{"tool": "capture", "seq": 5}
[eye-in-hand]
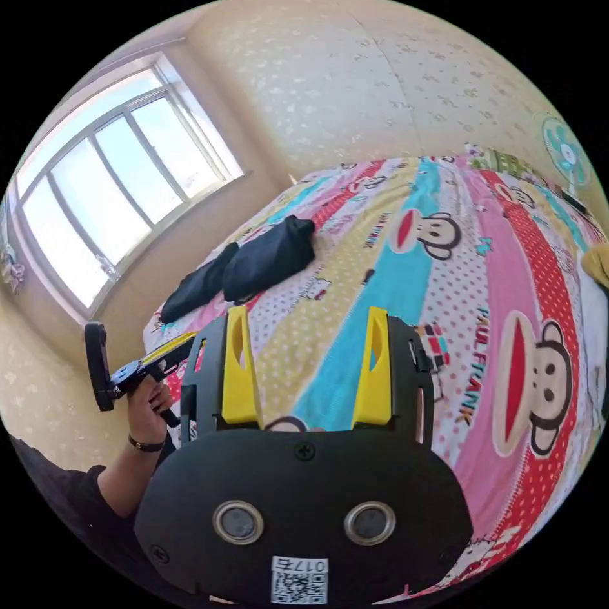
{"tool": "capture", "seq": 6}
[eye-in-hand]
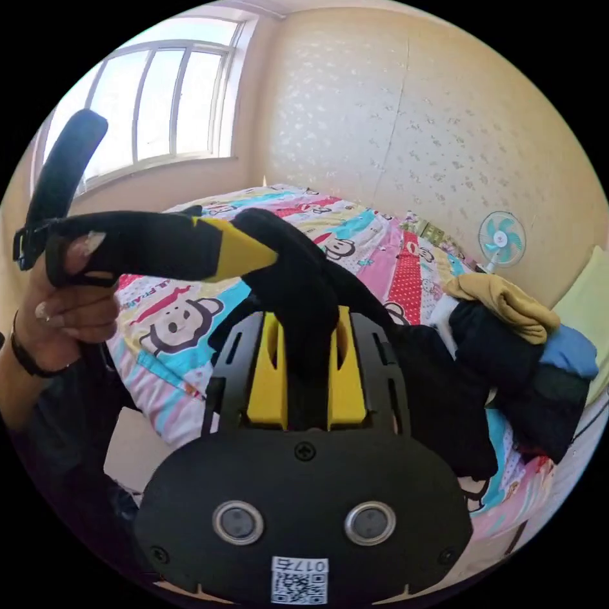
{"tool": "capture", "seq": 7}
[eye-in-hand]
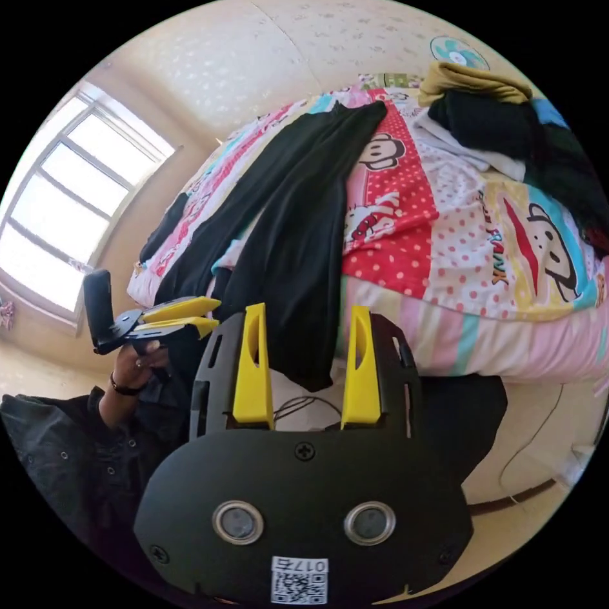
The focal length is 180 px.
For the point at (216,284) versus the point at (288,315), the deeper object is the point at (216,284).
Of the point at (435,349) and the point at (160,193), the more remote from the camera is the point at (160,193).
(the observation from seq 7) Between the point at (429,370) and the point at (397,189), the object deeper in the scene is the point at (397,189).
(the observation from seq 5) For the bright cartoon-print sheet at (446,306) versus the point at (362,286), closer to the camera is the bright cartoon-print sheet at (446,306).
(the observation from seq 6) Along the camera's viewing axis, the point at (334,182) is 1359 mm out.
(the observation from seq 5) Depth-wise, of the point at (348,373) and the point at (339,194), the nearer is the point at (348,373).
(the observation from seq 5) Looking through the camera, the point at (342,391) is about 216 mm away.
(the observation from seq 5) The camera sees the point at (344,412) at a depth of 198 mm.
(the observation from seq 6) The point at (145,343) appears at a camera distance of 238 mm.
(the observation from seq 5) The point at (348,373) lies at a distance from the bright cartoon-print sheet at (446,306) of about 185 mm.
